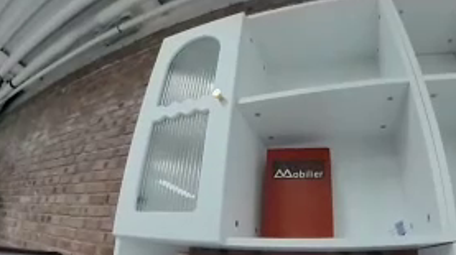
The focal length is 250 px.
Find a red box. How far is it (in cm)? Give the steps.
Pixel: (297, 183)
Edge pixels: (264, 193), (331, 193)
Size in the image = 331 − 264 = 67 px
True size ≈ 17.0 cm
Distance = focal length × true size ÷ size in the image = 250 × 17.0 ÷ 67 = 63.4 cm
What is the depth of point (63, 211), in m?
1.139
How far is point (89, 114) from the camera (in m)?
1.364
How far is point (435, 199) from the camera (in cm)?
37.8
